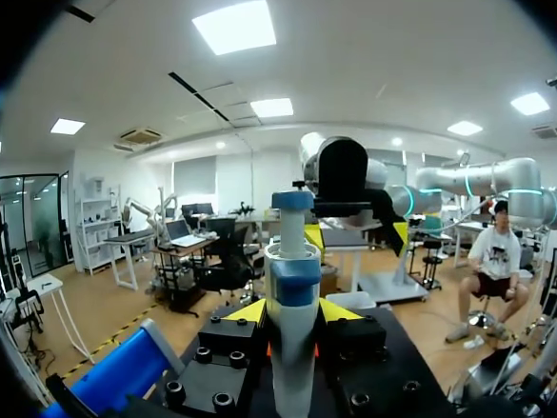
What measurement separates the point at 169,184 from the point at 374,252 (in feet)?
19.703

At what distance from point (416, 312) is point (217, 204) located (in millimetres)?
5146

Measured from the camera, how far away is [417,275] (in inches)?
95.17

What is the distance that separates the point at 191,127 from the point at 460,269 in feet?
18.153

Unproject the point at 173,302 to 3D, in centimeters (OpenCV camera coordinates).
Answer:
(-129.9, 110.2, 203.6)

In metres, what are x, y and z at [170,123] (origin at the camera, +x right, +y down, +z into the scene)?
(-1.928, -1.558, 3.017)

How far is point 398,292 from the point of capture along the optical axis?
1.883 meters

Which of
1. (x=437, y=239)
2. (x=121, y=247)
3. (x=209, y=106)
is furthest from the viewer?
(x=121, y=247)

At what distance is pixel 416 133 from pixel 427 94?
5.219 ft

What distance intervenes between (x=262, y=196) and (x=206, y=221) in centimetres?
158.4

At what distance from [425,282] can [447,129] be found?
3.171 meters

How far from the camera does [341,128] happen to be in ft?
11.693

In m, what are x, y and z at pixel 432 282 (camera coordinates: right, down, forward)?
(1.959, 0.901, 1.896)

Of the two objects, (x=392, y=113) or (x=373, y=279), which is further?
(x=392, y=113)

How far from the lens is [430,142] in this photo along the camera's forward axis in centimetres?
357.5

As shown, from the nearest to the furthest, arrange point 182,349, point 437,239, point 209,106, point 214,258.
point 182,349
point 437,239
point 209,106
point 214,258

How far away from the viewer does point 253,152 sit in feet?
17.272

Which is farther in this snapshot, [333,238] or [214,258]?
[214,258]

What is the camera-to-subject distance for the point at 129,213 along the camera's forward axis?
2.205m

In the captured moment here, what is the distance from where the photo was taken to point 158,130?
10.529ft

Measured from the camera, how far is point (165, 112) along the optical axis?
2.545 meters

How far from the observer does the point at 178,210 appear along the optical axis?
3097 mm

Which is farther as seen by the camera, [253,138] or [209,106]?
[253,138]
